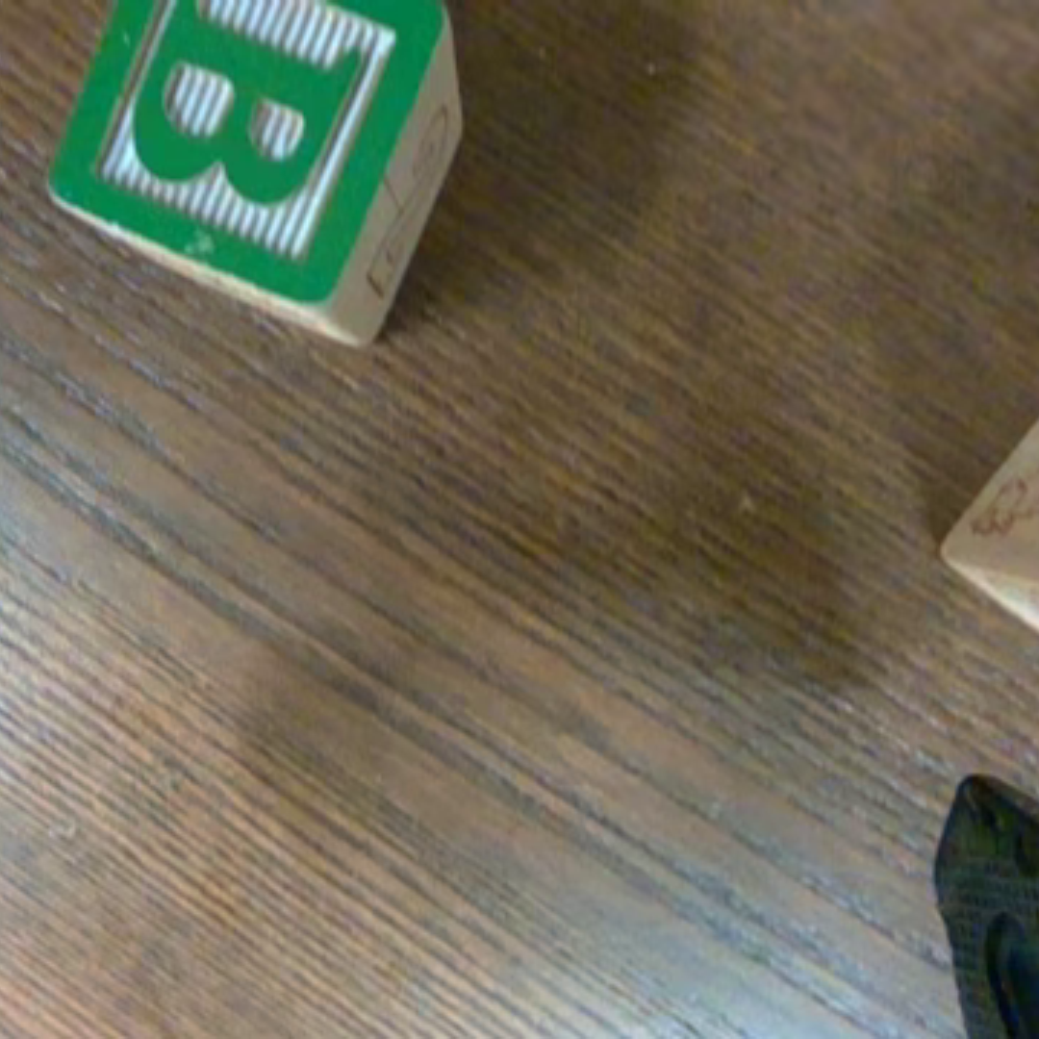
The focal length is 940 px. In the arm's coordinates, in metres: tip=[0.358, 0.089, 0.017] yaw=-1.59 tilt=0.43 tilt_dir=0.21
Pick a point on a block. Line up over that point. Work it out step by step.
Block: pixel (266, 116)
Where the gripper would land: (434, 778)
Error right in the picture: about -0.013 m
Error up in the picture: about 0.071 m
Picture right, in the arm's axes = (cos(yaw), sin(yaw)) = (cos(-1.59), sin(-1.59)) = (-0.019, -1.000)
Picture up, in the arm's axes = (-sin(yaw), cos(yaw)) = (1.000, -0.019)
Move = error right * picture right + error up * picture up = -0.013 * (-0.019, -1.000) + 0.071 * (1.000, -0.019) = (0.071, 0.012) m
Goal = tip + move = (0.358, 0.089) + (0.071, 0.012) = (0.429, 0.101) m
Distance to move = sqrt(0.071^2 + 0.012^2) = 0.072 m
Lined up to begin with (within 0.02 m)? 0.072 >= 0.02, so no
